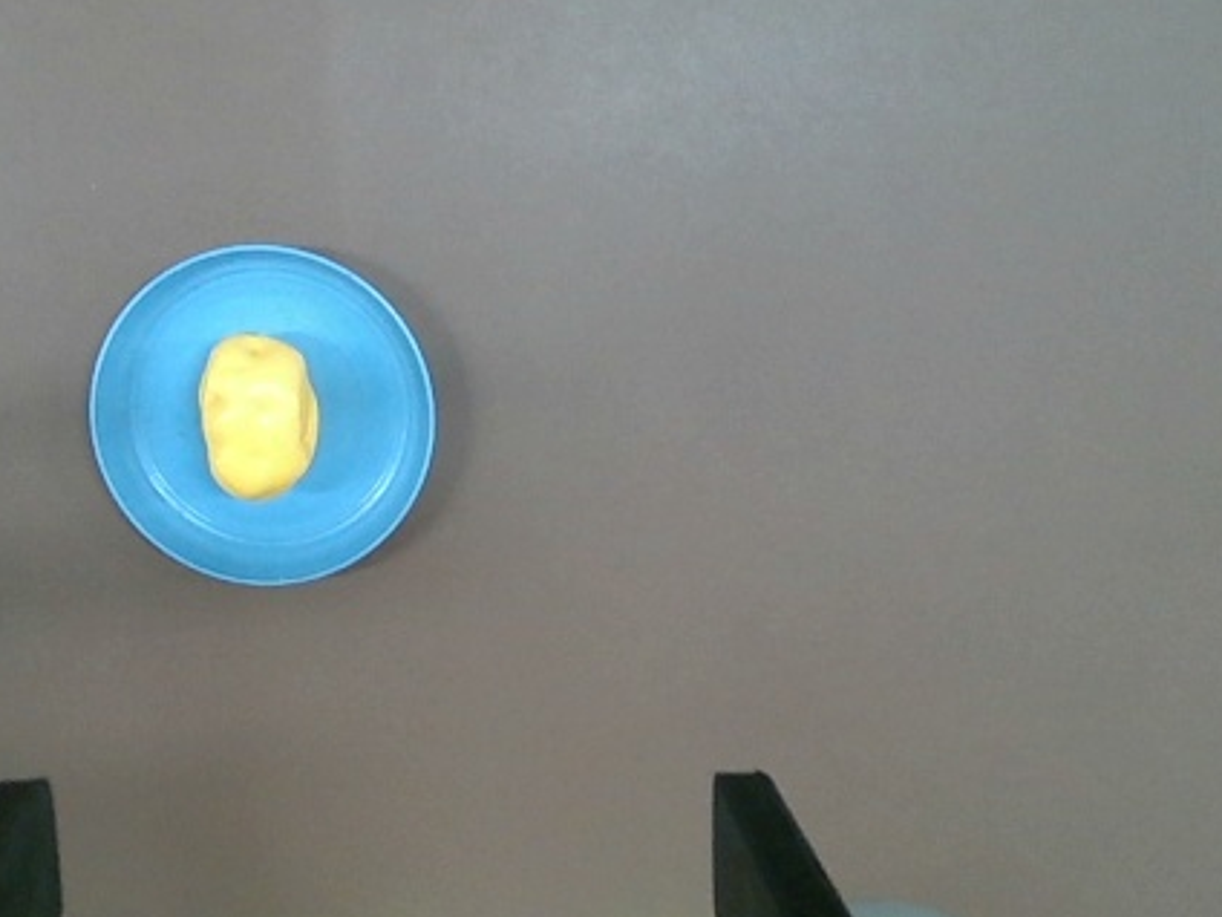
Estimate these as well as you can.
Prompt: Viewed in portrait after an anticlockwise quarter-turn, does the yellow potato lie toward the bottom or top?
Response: bottom

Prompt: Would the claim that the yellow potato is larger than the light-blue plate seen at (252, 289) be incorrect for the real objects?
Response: yes

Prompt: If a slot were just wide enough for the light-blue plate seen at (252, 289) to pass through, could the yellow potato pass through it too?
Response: yes

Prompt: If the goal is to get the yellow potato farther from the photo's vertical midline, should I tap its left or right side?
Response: right

